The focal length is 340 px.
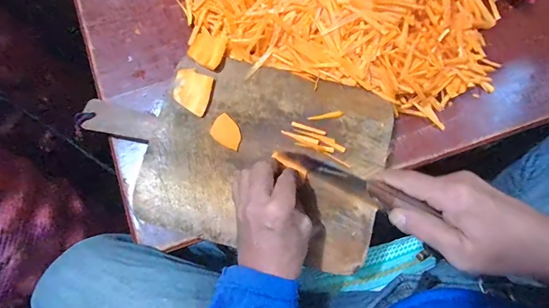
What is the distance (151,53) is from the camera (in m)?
0.493

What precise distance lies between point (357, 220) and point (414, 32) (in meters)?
0.248

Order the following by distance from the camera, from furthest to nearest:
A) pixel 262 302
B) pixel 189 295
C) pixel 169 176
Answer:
pixel 169 176
pixel 189 295
pixel 262 302

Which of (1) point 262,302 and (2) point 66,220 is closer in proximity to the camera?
(1) point 262,302

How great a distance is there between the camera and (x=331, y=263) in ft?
1.325

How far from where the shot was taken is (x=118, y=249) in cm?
39.6

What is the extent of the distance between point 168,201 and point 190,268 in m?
0.086

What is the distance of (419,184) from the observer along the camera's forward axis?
30.6 centimetres

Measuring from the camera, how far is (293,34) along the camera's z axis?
0.449 metres

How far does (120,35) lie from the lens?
49.7 cm

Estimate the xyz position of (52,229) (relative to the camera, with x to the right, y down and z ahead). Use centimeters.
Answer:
(-30.0, 10.2, 46.6)

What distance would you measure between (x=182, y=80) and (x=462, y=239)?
0.359 m

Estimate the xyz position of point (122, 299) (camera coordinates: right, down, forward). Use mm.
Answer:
(-158, 152, 360)

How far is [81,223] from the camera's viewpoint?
1.688 ft

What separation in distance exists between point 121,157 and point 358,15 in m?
0.355

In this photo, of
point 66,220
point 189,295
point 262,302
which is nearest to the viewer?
point 262,302

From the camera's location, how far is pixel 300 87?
0.453m

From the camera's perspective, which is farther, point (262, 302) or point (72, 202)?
point (72, 202)

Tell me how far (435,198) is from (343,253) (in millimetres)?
148

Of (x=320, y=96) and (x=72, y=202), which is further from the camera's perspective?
(x=72, y=202)

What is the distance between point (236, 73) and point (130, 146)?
172mm

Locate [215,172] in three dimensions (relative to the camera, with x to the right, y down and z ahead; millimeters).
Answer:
(-73, 23, 429)

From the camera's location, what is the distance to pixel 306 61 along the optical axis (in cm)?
45.4
